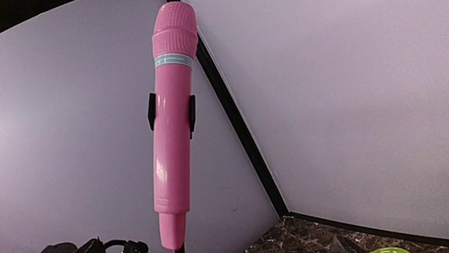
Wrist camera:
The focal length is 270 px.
Would the microphone go between two walls 1 in apart?
A: No
B: Yes

A: No

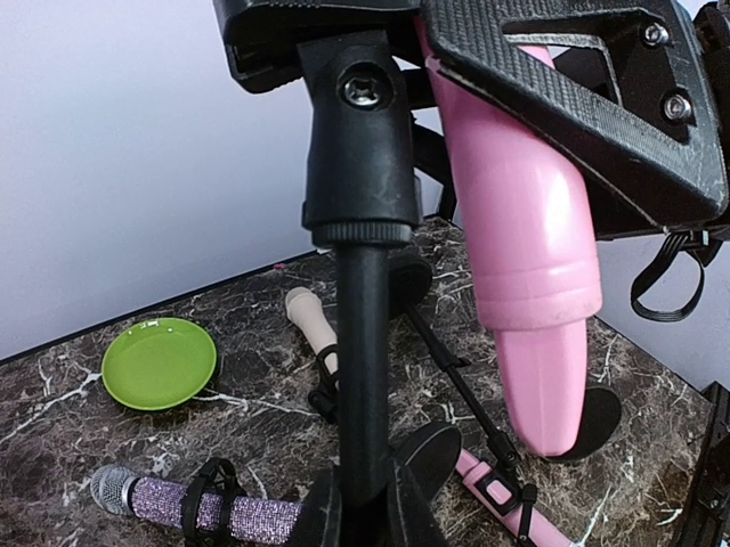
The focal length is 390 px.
Would the clip go between two walls 2 in apart?
A: Yes
B: No

A: Yes

